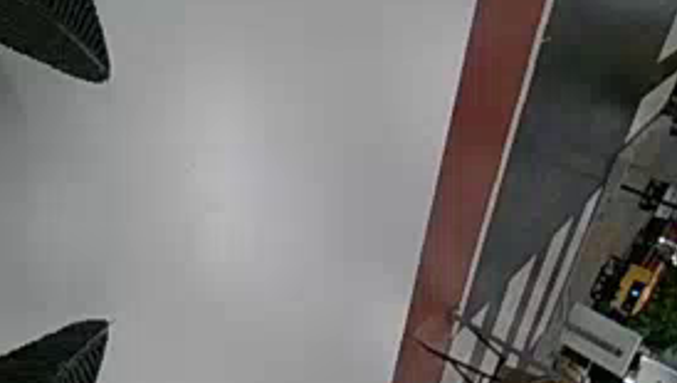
The spot at pixel 591,315 is how far from the camera?
1) 7316 millimeters
2) 14361 millimeters
1)
Measure the spot at pixel 260,277 to the spot at pixel 201,28, straight line.
1) 93 millimeters
2) 171 millimeters
2)
Estimate how far from the lens the spot at pixel 11,258 is.
1) 135 millimeters
2) 210 millimeters
3) 87 millimeters
4) 56 millimeters
2)
So how far away from us is the spot at pixel 537,324 in this picture?
1) 6255 millimeters
2) 3535 millimeters
3) 11069 millimeters
1)
depth check: the spot at pixel 260,277 beyond the spot at pixel 668,149?
1) Yes
2) No
2)
Checking: how far is the spot at pixel 591,315 from the spot at pixel 179,129?
1) 25746 millimeters
2) 8056 millimeters
3) 46024 millimeters
4) 14402 millimeters
2)
